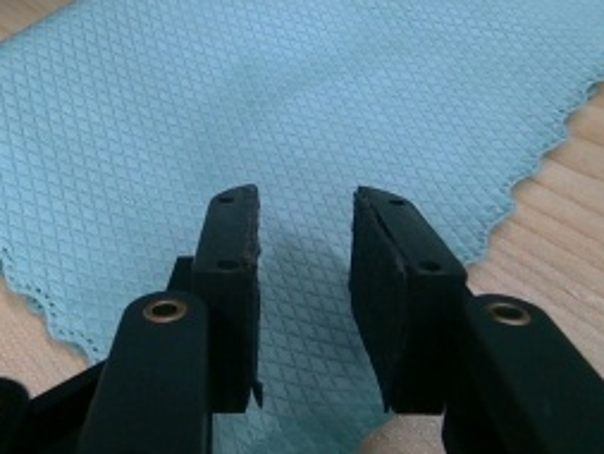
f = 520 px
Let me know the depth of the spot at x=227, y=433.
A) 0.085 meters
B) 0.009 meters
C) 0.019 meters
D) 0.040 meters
A)
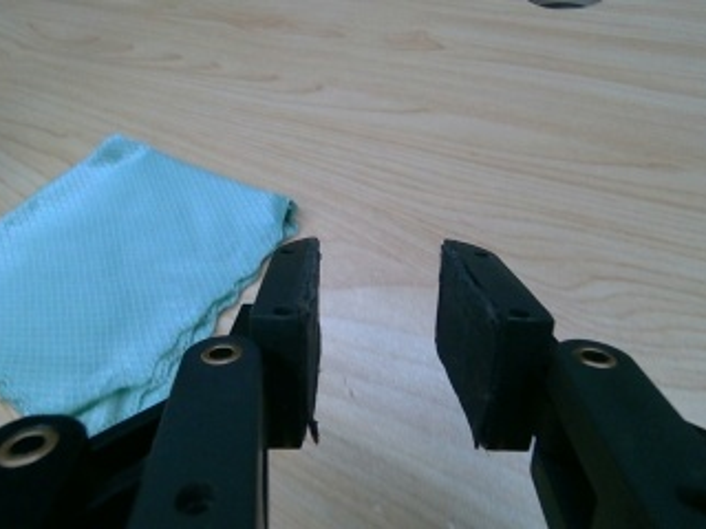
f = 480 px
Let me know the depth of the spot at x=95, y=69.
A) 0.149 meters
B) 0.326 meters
B)
